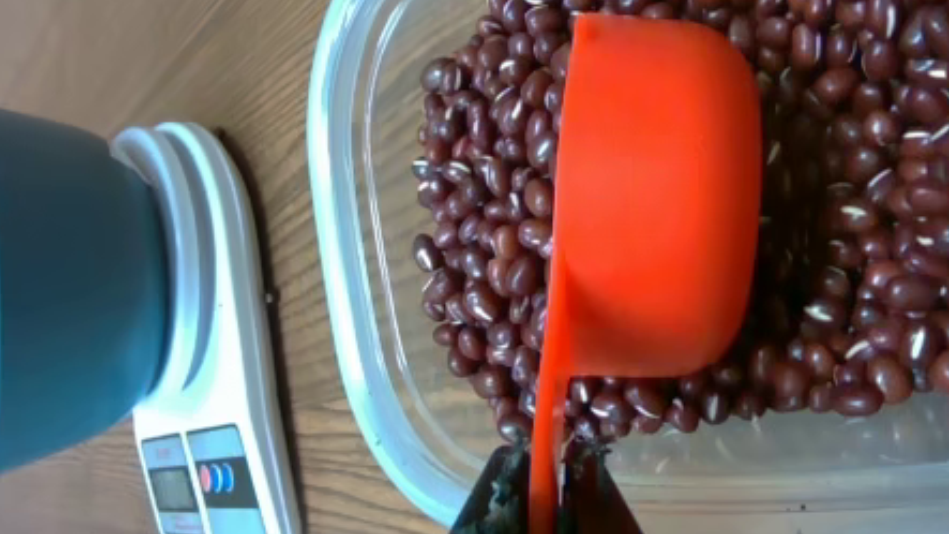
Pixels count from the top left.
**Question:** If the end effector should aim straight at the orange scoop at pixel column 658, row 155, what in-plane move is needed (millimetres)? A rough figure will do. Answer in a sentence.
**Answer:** The horizontal and vertical correction to target the orange scoop is 13 millimetres to the right and 41 millimetres up.

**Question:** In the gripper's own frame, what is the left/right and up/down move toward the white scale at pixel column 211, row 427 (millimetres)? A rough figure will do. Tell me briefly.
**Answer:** Move 167 millimetres to the left and 149 millimetres down.

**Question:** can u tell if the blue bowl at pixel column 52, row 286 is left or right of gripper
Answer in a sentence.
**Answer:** With the gripper as reference, the blue bowl sits to the left.

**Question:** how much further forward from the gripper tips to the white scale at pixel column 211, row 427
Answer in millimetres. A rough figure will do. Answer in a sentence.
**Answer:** The white scale lies ahead of the gripper tips, along the gripper axis, by 185 millimetres.

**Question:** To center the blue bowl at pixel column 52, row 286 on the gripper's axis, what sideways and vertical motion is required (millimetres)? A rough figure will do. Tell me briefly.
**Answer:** Go 194 millimetres to the left and 56 millimetres down.

